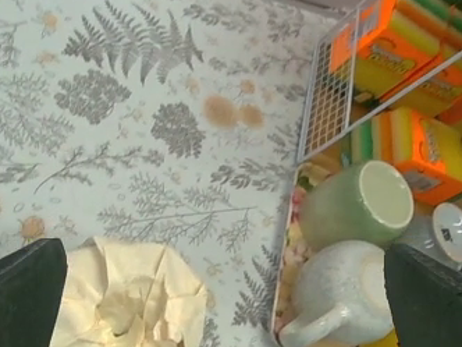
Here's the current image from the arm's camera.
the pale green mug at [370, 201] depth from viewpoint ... 0.52 m.
